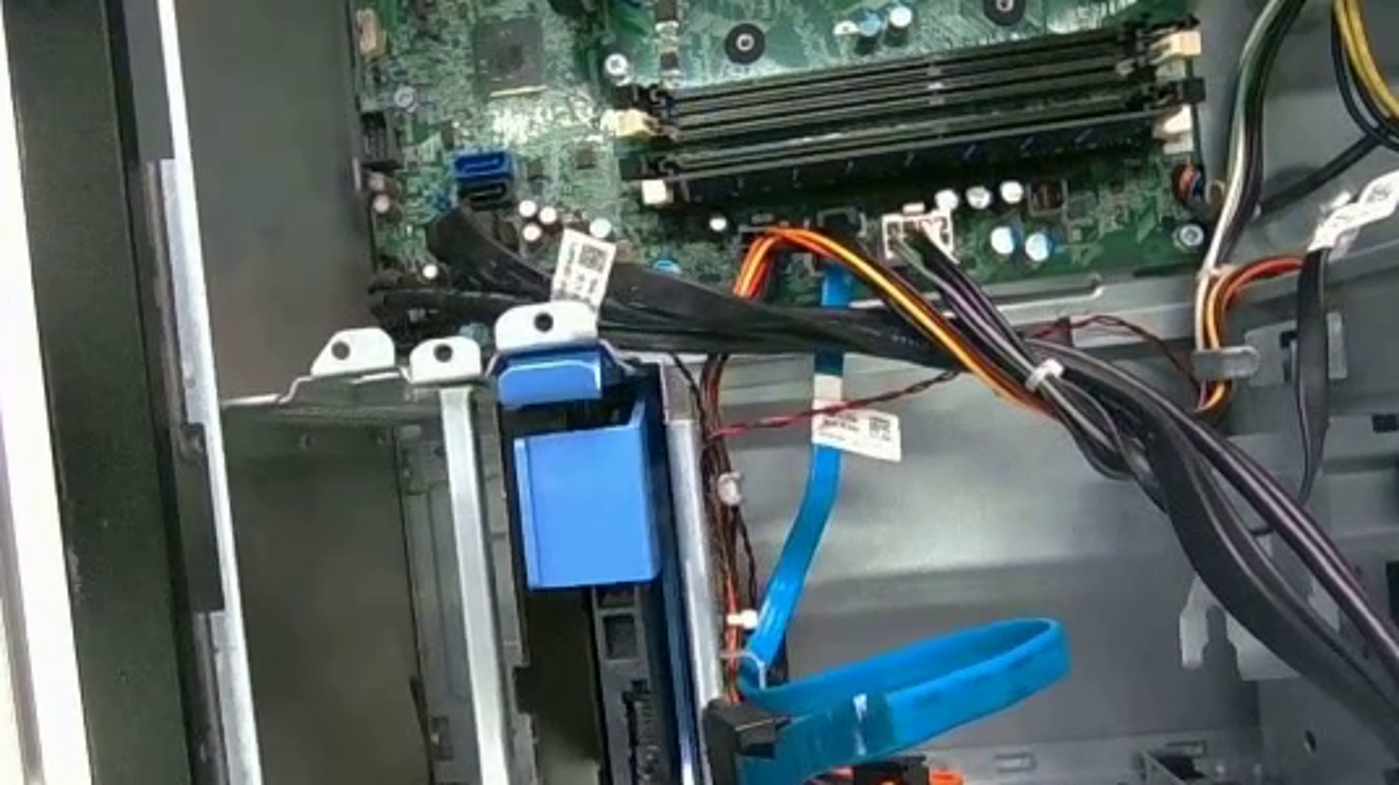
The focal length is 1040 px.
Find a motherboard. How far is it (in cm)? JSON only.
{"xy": [672, 40], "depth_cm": 31.1}
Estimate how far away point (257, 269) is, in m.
0.230
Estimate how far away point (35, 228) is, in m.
0.169
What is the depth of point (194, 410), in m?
0.173
